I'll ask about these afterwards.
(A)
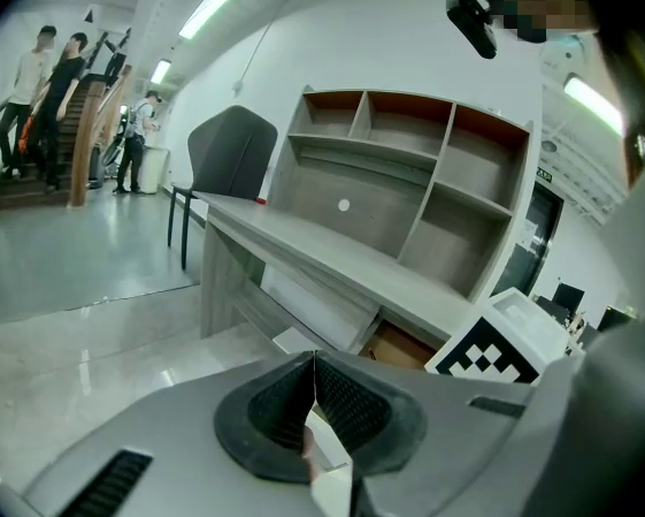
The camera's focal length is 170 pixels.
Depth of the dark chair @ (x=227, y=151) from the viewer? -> Looks like 23.6 inches.
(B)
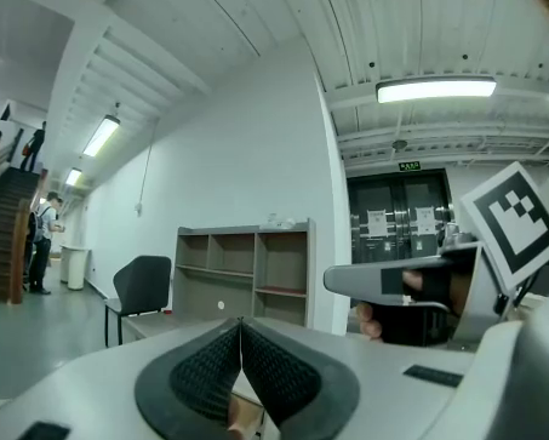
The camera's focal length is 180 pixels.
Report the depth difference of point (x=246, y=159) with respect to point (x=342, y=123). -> Around -47.0 inches, I think.
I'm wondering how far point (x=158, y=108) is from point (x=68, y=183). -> The distance is about 125.4 inches.
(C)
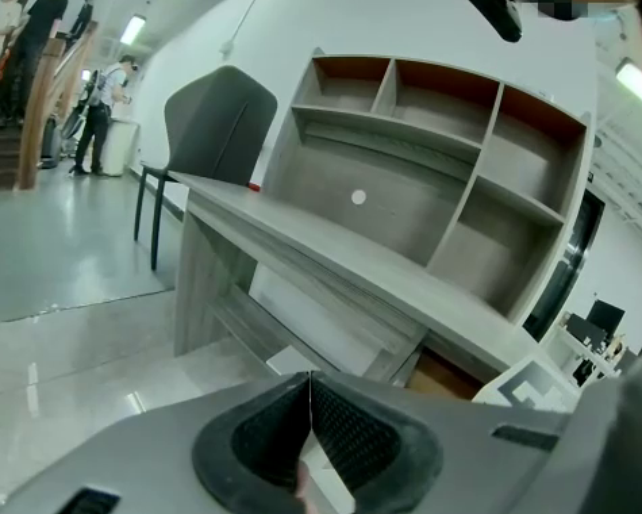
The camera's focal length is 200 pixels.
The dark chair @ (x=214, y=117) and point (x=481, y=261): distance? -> About 36.1 inches, straight-line.
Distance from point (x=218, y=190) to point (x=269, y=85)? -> Looks like 32.5 inches.
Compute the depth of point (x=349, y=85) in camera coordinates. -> Around 25.2 inches.
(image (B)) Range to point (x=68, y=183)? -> Its depth is about 96.2 inches.
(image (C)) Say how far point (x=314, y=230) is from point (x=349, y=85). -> Roughly 25.6 inches.
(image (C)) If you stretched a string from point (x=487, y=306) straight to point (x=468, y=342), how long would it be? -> About 14.9 inches apart.
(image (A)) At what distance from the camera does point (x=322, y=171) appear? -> Point (x=322, y=171) sits about 29.0 inches away.
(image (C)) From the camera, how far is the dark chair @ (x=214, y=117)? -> About 21.5 inches from the camera.
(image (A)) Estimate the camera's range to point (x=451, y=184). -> 15.9 inches, roughly.
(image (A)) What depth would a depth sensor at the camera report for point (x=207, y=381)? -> Depth: 2.2 inches.
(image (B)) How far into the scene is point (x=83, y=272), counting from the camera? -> It's roughly 79.4 inches from the lens.
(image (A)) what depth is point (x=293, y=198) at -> About 32.6 inches.
